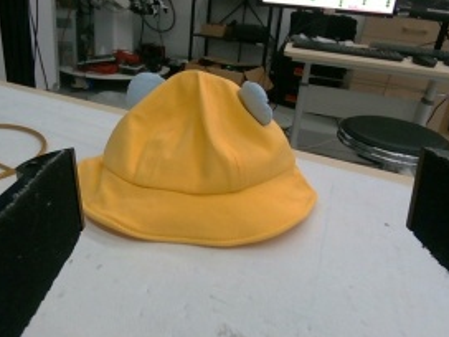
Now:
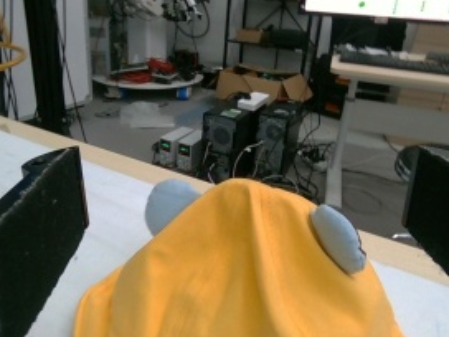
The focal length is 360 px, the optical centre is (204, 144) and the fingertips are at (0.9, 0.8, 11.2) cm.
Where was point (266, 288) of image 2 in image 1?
[209, 131]
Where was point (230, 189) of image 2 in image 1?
[185, 75]
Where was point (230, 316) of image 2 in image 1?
[185, 147]
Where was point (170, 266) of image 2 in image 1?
[145, 125]
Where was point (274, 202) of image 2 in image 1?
[215, 82]
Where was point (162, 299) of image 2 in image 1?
[140, 144]
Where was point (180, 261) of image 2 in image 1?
[152, 123]
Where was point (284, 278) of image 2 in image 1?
[221, 126]
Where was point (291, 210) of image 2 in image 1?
[226, 87]
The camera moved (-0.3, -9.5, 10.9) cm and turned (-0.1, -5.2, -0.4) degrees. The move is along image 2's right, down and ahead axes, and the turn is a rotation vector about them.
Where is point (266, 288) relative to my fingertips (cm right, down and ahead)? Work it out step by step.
Same point in image 1: (209, 131)
Lens distortion: small
Without the rotation = (209, 131) rotated by (0.1, 5.2, 0.4) degrees = (242, 130)
Disparity in y = 130 − 288 = -158 px
Pixels from centre = 130 − 144 = -14 px
Depth = (focal length × move down − pixels from centre × move ahead) ÷ disparity = (360 × (-9.5) − (-14) × 10.9) ÷ (-158) = (-3420 − (-152.6)) ÷ (-158) = -3267.4 ÷ (-158) = 20.7 cm
Right of the camera = (x − centre x) × depth ÷ focal length = (266 − 204) × 20.7 ÷ 360 = 3.6 cm
Down from the camera = (y − centre y) × depth ÷ focal length = (288 − 144) × 20.7 ÷ 360 = 8.3 cm
Offset = (right, down, depth) − fingertips = (3.6, 8.3, 20.7) − (0.9, 0.8, 11.2) = (2.7, 7.5, 9.5) cm
If I closed now, would that point be between the fingertips? no
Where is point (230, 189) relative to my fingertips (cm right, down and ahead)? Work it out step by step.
Same point in image 1: (185, 75)
Lens distortion: small
Without the rotation = (185, 75) rotated by (0.1, 5.2, 0.4) degrees = (218, 74)
Disparity in y = 74 − 189 = -115 px
Pixels from centre = 74 − 144 = -70 px
Depth = (focal length × move down − pixels from centre × move ahead) ÷ disparity = (360 × (-9.5) − (-70) × 10.9) ÷ (-115) = (-3420 − (-763)) ÷ (-115) = -2657 ÷ (-115) = 23.1 cm
Right of the camera = (x − centre x) × depth ÷ focal length = (230 − 204) × 23.1 ÷ 360 = 1.7 cm
Down from the camera = (y − centre y) × depth ÷ focal length = (189 − 144) × 23.1 ÷ 360 = 2.9 cm
Offset = (right, down, depth) − fingertips = (1.7, 2.9, 23.1) − (0.9, 0.8, 11.2) = (0.8, 2.1, 11.9) cm
If I closed now, would that point be between the fingertips? no
